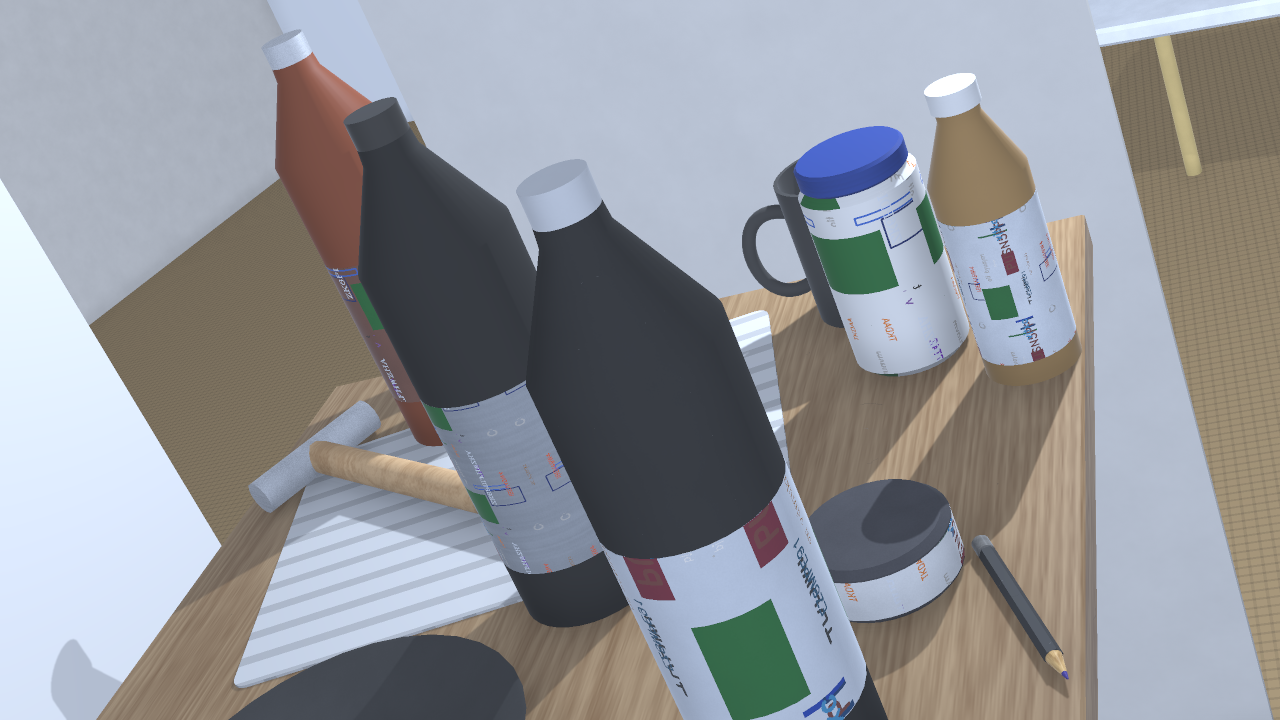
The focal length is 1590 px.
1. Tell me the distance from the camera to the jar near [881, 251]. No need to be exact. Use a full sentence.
The jar near [881, 251] appears at a camera distance of 1.0 metres.
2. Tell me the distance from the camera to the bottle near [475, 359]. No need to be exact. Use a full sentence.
The bottle near [475, 359] appears at a camera distance of 0.8 metres.
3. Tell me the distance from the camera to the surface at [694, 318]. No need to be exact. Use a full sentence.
The surface at [694, 318] appears at a camera distance of 0.6 metres.
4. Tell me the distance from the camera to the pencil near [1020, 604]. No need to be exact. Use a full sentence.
The pencil near [1020, 604] appears at a camera distance of 0.8 metres.
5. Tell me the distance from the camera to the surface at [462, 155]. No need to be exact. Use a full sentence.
The surface at [462, 155] appears at a camera distance of 1.6 metres.
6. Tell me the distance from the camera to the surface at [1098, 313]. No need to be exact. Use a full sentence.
The surface at [1098, 313] appears at a camera distance of 1.5 metres.
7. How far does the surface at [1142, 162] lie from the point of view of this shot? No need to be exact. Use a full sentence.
The surface at [1142, 162] has a depth from the camera of 3.1 metres.
